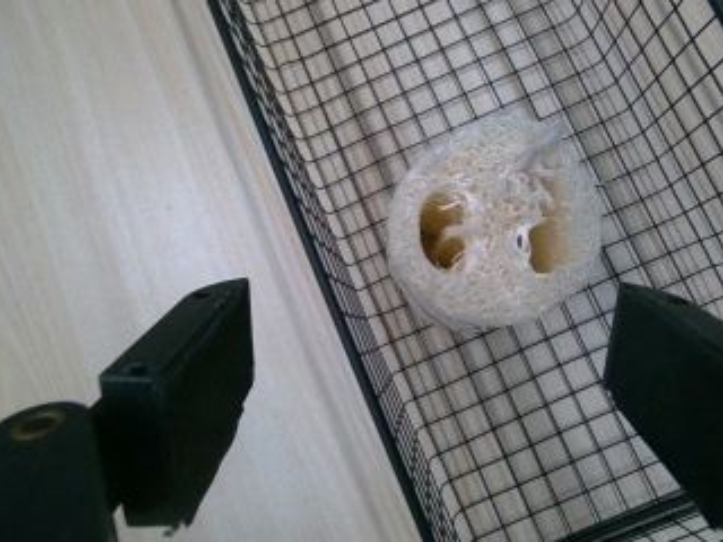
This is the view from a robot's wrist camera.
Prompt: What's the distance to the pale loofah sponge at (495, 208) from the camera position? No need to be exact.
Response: approximately 14cm

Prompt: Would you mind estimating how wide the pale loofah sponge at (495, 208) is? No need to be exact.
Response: approximately 6cm

